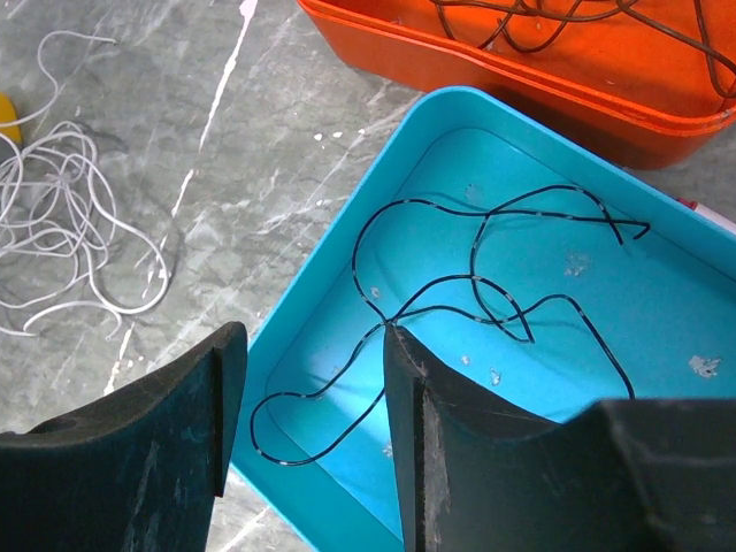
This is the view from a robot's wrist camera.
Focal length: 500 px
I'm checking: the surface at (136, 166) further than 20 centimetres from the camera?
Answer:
yes
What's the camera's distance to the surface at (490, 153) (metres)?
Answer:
That's 0.238 metres.
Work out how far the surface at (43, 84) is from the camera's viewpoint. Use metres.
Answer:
It's 0.321 metres away.
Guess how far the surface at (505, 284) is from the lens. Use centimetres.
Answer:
Maybe 23.5 centimetres.
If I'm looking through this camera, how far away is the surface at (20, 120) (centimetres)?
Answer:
Roughly 32.1 centimetres.
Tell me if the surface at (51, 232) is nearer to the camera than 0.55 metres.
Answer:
yes
